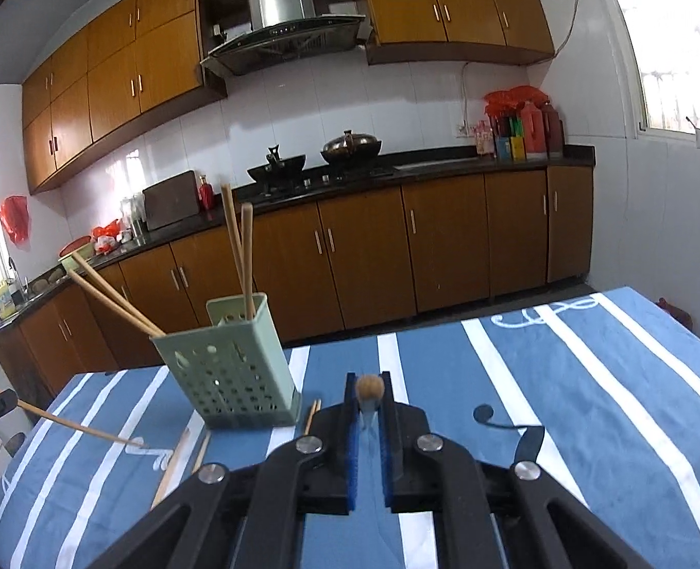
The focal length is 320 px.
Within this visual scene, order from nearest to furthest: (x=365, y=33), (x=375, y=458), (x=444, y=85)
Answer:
(x=375, y=458), (x=365, y=33), (x=444, y=85)

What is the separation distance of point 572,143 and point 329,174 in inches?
58.44

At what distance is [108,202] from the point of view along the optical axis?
176.2 centimetres

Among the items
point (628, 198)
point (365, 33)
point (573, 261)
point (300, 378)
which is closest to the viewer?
point (300, 378)

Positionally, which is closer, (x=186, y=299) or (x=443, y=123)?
(x=186, y=299)

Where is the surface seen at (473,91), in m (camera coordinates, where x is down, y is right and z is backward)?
(-1.266, 0.770, -1.665)

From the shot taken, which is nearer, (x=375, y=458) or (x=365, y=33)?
(x=375, y=458)

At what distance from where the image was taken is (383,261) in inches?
58.23

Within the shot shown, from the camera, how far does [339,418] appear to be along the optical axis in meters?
0.090

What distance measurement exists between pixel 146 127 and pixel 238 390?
2.029 metres

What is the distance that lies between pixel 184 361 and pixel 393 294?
1312mm

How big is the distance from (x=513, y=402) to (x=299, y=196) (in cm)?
124.4

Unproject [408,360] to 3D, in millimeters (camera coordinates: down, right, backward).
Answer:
(99, 77, -404)

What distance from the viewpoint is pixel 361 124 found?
5.712 feet

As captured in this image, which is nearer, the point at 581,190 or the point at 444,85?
the point at 581,190

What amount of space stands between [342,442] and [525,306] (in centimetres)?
174.6

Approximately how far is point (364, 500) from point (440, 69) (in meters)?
2.157

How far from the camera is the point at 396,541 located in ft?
0.605

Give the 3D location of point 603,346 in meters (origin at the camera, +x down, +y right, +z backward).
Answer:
(0.079, 0.349, -0.326)

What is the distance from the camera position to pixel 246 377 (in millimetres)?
303

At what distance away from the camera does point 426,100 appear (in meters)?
1.690

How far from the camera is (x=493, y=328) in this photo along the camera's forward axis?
0.429m

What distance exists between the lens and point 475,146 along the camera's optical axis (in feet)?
5.872
